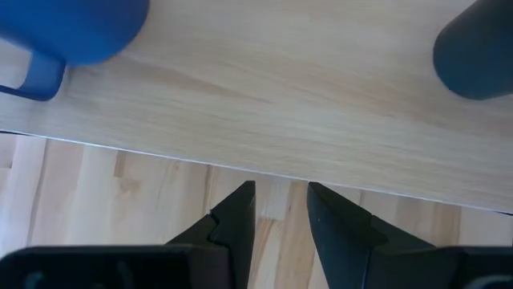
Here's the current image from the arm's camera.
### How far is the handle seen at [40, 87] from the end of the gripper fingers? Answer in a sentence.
The separation between the fingertips and the handle seen at [40, 87] measures 17.3 cm.

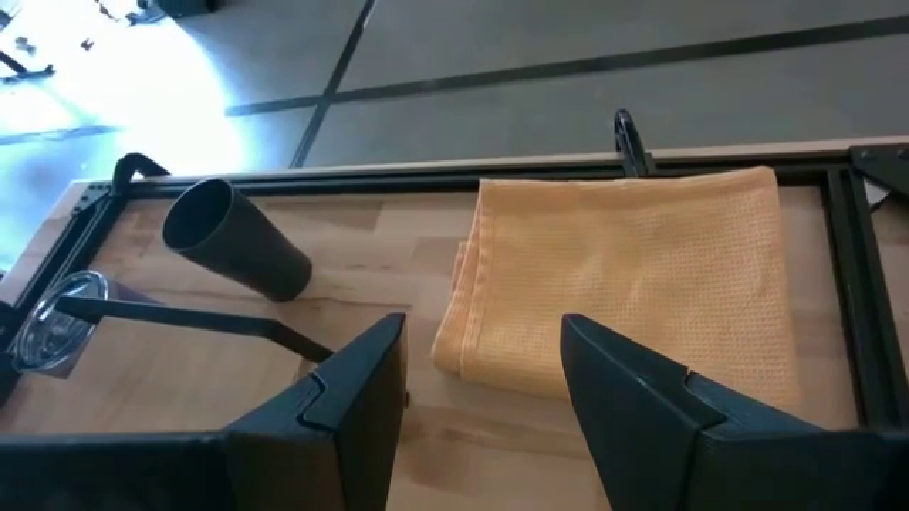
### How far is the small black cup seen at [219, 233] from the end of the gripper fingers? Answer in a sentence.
The separation between the fingertips and the small black cup seen at [219, 233] measures 35.7 cm.

